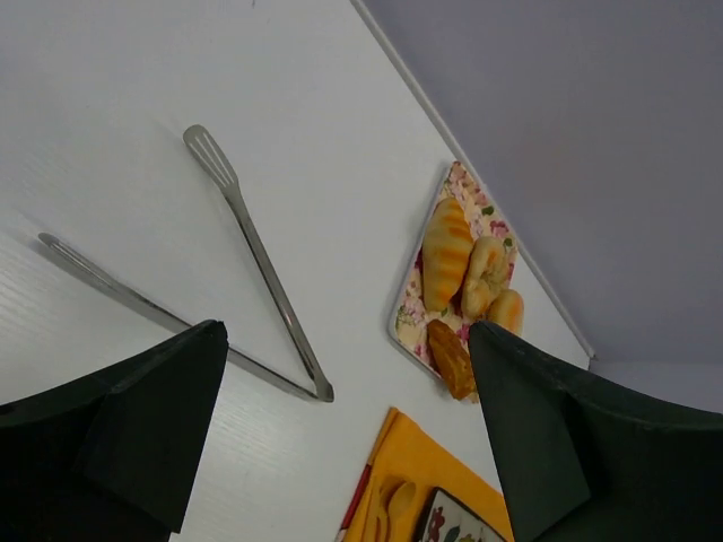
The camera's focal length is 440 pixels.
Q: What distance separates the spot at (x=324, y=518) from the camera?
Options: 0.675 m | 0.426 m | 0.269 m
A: 0.426 m
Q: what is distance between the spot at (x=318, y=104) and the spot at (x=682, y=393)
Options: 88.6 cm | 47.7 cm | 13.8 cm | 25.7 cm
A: 88.6 cm
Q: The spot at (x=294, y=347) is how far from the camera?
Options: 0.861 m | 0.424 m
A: 0.424 m
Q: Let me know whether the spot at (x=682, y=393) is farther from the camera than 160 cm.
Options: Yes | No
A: No
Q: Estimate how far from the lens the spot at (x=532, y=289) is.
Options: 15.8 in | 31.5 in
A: 31.5 in
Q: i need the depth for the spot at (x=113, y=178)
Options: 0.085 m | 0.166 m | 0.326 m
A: 0.326 m
